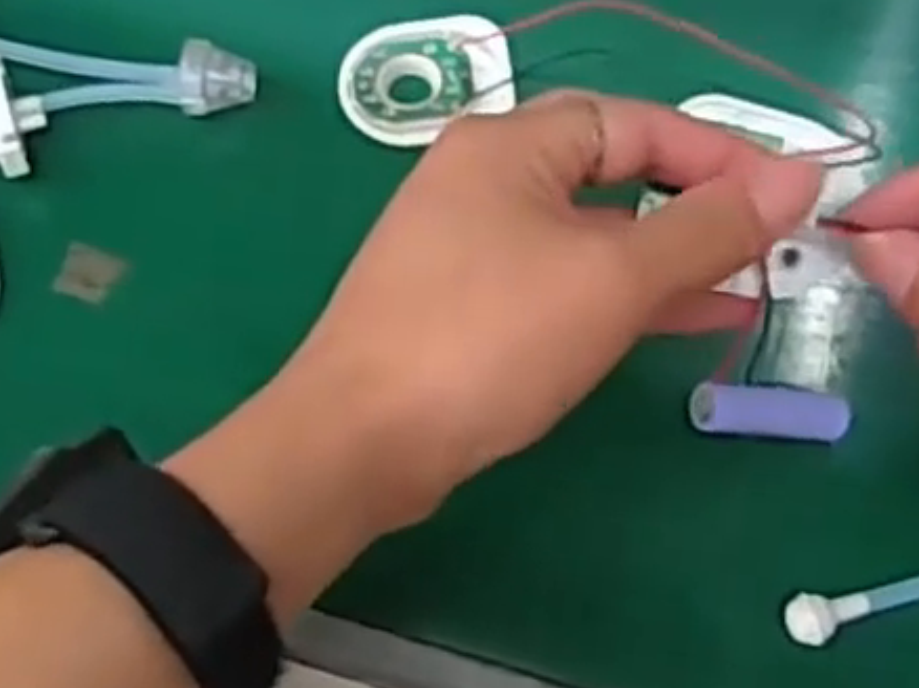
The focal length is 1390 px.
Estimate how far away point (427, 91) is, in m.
0.461
